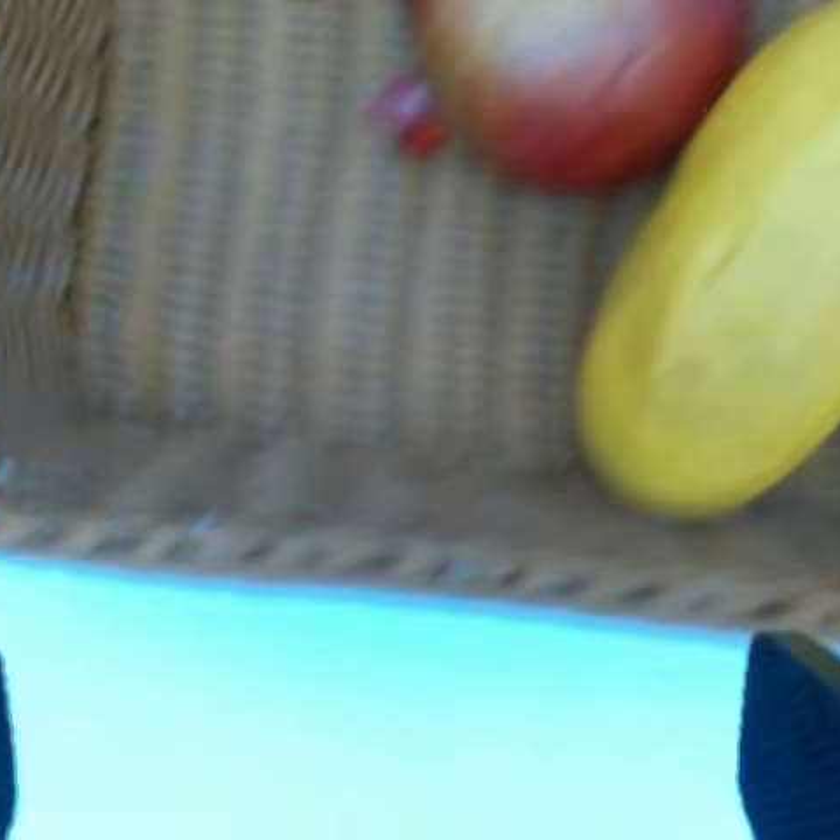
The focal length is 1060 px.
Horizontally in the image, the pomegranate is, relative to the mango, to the left.
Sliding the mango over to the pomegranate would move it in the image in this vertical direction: up.
